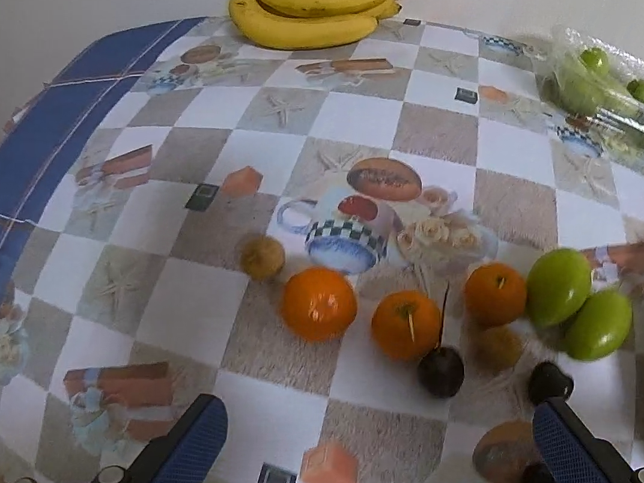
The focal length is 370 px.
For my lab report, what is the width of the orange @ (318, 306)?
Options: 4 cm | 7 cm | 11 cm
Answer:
4 cm
